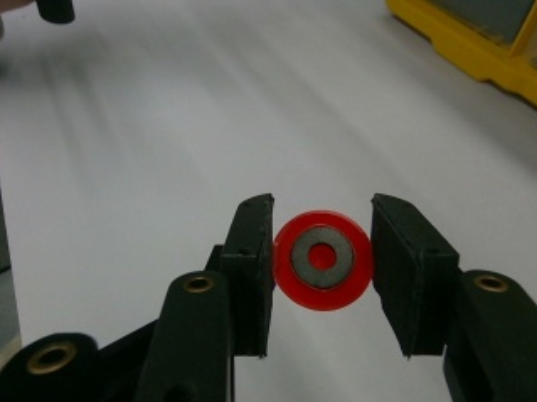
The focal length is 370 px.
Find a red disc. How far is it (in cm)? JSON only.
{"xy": [324, 298], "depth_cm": 9.0}
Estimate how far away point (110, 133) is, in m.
0.265
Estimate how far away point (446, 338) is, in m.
0.074
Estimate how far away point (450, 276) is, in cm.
7.2
